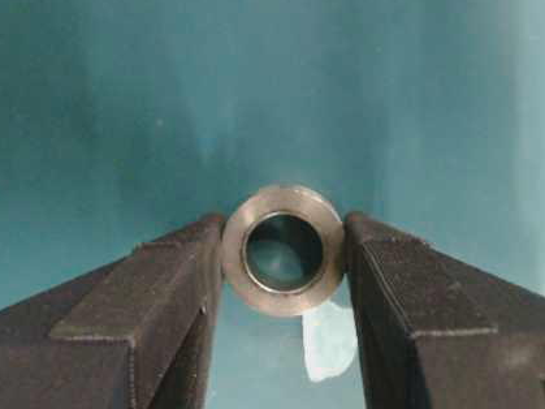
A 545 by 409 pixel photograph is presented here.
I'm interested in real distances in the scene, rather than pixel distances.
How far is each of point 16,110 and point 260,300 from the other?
0.057 m

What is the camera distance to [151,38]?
5.78 inches

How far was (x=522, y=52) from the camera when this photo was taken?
145 mm

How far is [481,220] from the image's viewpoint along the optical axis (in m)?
0.149

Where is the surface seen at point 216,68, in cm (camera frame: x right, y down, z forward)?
(-1.0, -2.4, 14.7)

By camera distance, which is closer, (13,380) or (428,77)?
(13,380)

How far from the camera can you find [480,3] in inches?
5.67

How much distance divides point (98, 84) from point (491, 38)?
70 mm

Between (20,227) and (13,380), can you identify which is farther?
(20,227)

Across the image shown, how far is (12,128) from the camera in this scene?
150 mm

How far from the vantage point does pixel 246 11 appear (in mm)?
145

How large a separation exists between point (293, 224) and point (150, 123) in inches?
1.32

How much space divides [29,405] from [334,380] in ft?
0.291

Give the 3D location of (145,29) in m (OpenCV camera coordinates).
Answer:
(-0.022, -0.031, 0.147)

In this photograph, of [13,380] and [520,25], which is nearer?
[13,380]

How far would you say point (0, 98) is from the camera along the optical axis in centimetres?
14.9

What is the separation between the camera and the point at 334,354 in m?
0.155

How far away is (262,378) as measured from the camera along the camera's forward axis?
0.513ft

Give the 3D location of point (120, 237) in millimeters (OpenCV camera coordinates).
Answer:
(-28, 6, 153)

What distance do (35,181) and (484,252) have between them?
0.271 ft
